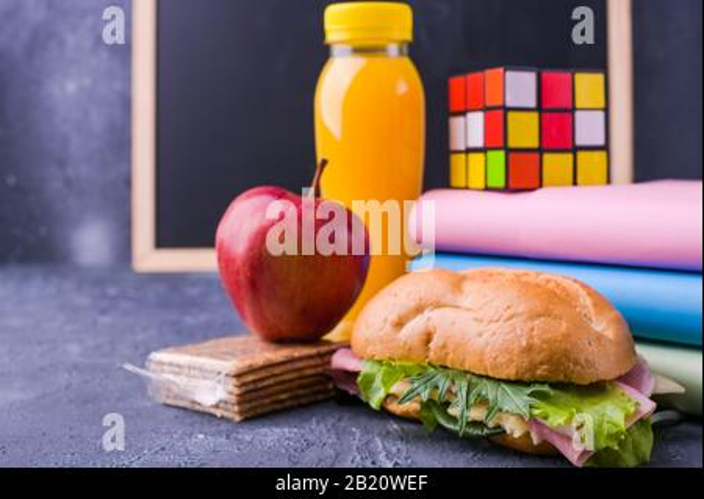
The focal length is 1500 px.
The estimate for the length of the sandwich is 14 centimetres.
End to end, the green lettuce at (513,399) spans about 12 centimetres.
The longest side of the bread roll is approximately 11 centimetres.
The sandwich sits 62 centimetres from the camera.
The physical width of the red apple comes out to 8 centimetres.
